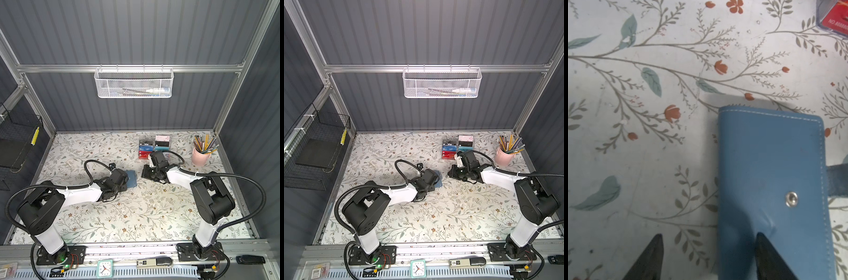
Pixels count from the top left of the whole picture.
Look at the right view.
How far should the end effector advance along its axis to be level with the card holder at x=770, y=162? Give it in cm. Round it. Only counting the approach direction, the card holder at x=770, y=162 is forward of the fingertip plane by 3 centimetres.
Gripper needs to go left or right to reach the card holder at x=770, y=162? Compared with the jaws, the card holder at x=770, y=162 is off to the right.
